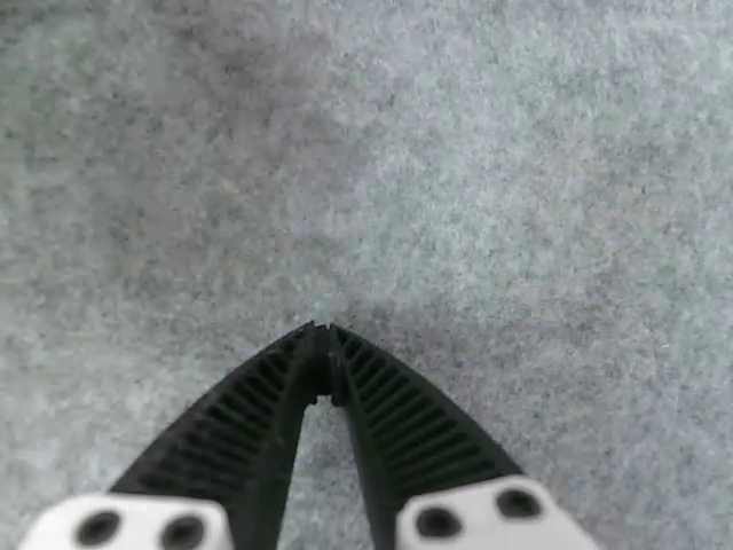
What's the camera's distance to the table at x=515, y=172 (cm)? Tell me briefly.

In camera coordinates, the table at x=515, y=172 has a depth of 14cm.

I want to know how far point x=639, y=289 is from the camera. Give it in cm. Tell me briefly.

Point x=639, y=289 is at a depth of 15cm.

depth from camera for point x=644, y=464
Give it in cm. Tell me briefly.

Measured from the camera, point x=644, y=464 is 15cm away.

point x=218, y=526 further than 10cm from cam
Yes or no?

no

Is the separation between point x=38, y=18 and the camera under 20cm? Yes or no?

yes

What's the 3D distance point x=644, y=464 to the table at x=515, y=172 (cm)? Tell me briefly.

Measured point to point, point x=644, y=464 and the table at x=515, y=172 are 9cm apart.

